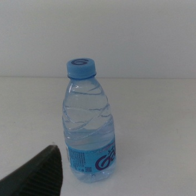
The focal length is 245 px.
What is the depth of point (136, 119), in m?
0.474
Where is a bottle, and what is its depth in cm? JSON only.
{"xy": [89, 125], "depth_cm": 28.7}
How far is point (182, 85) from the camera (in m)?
0.609
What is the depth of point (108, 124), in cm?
31.0
